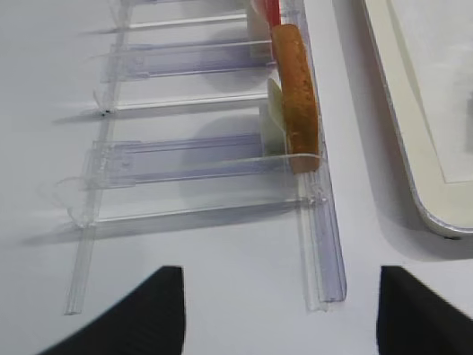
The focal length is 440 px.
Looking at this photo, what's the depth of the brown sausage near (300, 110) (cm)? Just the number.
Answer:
25.8
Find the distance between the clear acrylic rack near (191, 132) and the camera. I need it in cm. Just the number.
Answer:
36.4
